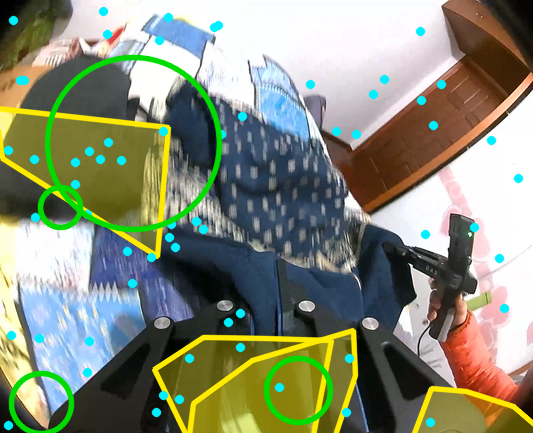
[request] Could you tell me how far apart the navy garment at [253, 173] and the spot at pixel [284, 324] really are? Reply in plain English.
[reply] They're about 21.7cm apart.
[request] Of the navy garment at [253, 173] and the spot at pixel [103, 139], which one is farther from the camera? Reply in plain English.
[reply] It would be the navy garment at [253, 173].
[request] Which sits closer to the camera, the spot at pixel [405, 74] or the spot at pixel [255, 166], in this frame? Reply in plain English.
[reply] The spot at pixel [255, 166], it seems.
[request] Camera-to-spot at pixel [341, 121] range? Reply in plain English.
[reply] Around 183.9cm.
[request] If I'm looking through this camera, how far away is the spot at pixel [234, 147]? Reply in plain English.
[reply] Around 26.1cm.
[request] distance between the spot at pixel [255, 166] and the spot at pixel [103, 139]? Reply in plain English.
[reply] ~19.7cm
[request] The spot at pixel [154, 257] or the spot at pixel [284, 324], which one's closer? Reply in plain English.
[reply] The spot at pixel [284, 324] sits closer.
